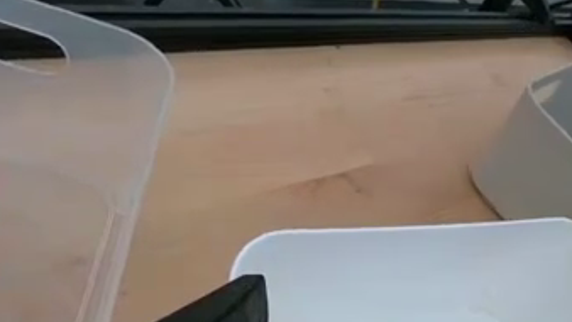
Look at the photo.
Operator: What's the depth of the surface at (36, 87) in this frame?
Options: 46.9 centimetres | 19.9 centimetres | 30.6 centimetres | 72.0 centimetres
Robot: 30.6 centimetres
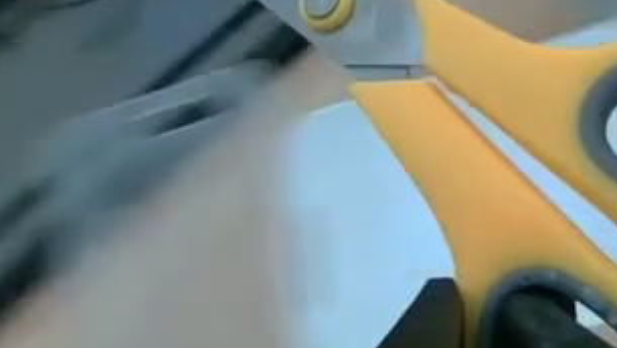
Operator: What's the depth of the surface at (150, 225) in this frame?
Options: 21.8 centimetres | 44.8 centimetres
Robot: 44.8 centimetres
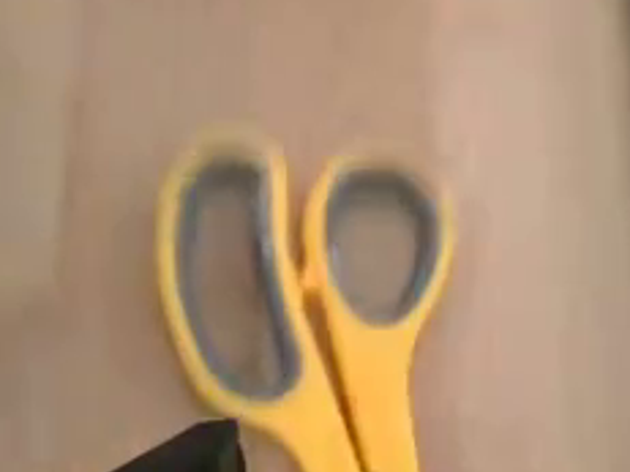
Operator: What's the depth of the surface at (445, 276) in this frame?
Options: 12.1 centimetres | 22.1 centimetres | 40.3 centimetres | 6.6 centimetres
Robot: 22.1 centimetres
